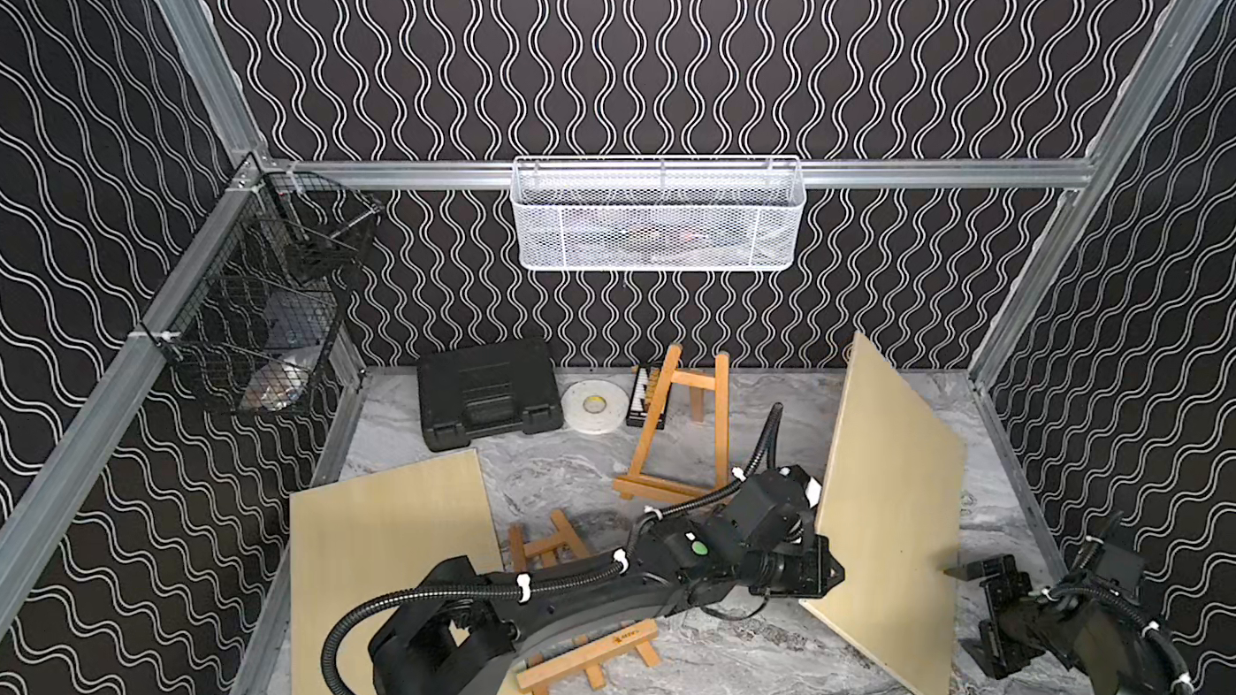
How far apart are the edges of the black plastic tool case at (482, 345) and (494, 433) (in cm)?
20.2
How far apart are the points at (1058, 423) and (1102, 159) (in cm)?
38.3
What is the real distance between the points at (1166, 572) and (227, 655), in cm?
122.3
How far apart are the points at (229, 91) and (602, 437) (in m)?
0.704
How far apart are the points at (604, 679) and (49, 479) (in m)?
0.630
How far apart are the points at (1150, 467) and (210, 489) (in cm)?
121.9
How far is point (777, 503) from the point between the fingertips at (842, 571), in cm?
23.0
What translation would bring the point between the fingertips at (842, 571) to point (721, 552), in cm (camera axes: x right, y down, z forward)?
-16.5, -4.9, -15.4
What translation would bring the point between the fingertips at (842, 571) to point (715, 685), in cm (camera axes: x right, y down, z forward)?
-13.9, 16.7, 8.6
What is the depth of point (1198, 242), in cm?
78.4
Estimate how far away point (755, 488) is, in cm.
62.1
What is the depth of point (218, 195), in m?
0.889
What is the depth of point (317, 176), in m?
0.931
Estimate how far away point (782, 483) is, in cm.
64.6
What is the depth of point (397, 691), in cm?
48.3
